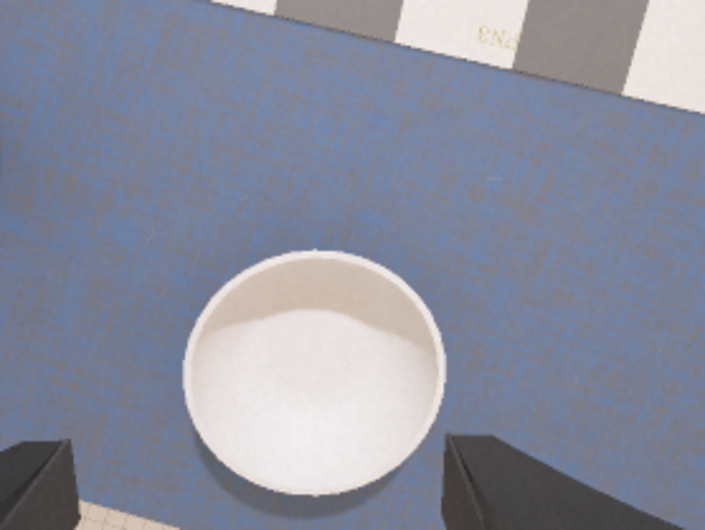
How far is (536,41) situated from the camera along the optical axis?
0.718 ft

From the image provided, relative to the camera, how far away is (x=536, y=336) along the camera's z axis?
10.14 inches

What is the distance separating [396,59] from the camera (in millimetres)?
215

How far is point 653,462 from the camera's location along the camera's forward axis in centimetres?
28.4

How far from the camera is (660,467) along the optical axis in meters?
0.285

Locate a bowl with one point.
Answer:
(315, 374)

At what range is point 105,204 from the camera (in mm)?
218

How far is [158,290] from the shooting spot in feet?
0.757

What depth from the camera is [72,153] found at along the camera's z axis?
0.210m
